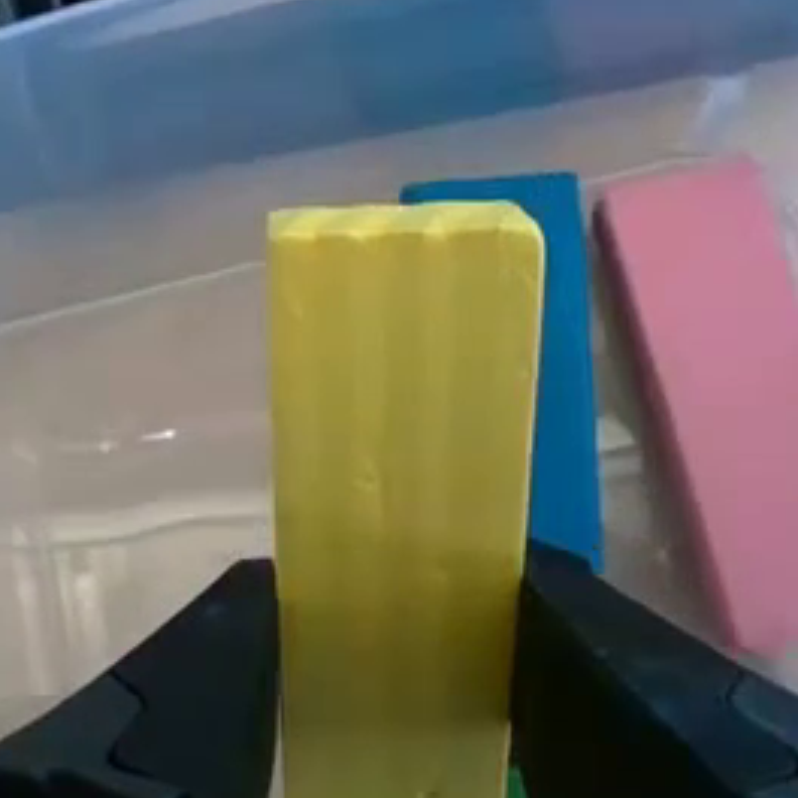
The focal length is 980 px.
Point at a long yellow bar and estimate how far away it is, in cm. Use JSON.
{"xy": [406, 282], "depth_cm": 8.5}
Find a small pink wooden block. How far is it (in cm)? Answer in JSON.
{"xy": [793, 566], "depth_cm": 14.8}
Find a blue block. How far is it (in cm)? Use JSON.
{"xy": [566, 488], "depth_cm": 15.4}
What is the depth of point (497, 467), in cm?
9.0
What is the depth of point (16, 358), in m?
0.20
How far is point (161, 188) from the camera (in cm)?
19.4
